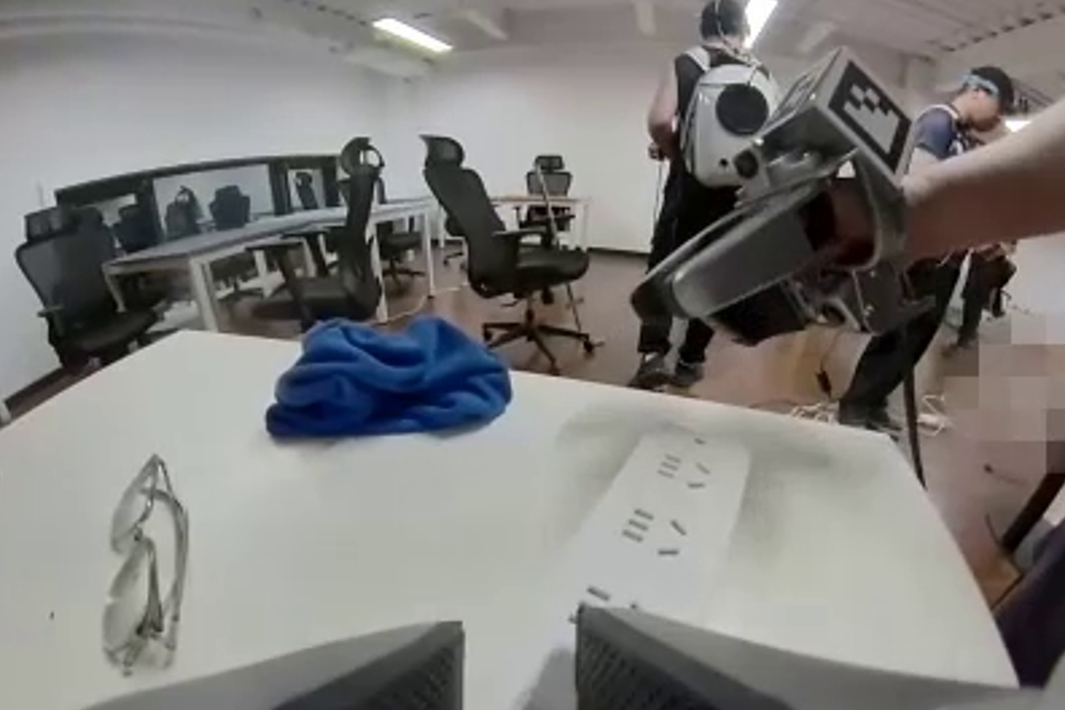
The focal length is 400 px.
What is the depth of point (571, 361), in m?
2.220
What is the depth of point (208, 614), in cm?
14.2
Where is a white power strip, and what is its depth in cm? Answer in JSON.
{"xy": [636, 555], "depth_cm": 17.9}
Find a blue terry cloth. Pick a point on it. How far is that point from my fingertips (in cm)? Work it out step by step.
Where the fingertips would meet: at (546, 601), depth ~ 11.0 cm
Blue terry cloth: at (356, 383), depth ~ 24.2 cm
Ahead = object depth - fingertip depth = 24.2 - 11.0 = 13.2 cm
Right of the fingertips ~ -10.9 cm
Down from the fingertips ~ -7.3 cm
Straight-line distance = sqrt(ahead**2 + right**2 + down**2) = sqrt(13.2**2 + (-10.9)**2 + (-7.3)**2) = 18.6 cm
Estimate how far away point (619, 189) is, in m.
4.116
